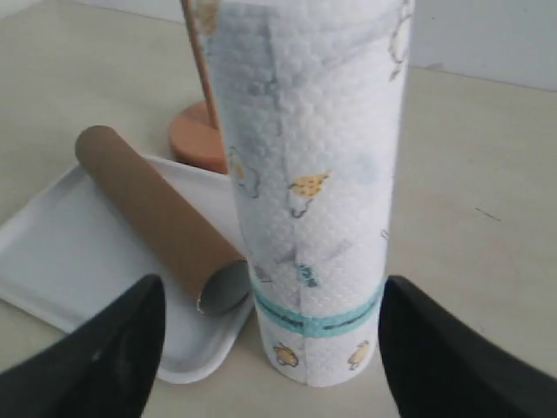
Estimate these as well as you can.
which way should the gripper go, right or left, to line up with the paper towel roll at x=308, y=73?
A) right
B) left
A) right
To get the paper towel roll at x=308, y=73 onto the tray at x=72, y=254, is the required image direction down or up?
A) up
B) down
B) down
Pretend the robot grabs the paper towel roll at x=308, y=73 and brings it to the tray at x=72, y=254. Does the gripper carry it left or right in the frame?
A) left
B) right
A) left
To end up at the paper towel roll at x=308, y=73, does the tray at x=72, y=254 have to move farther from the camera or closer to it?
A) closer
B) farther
A) closer
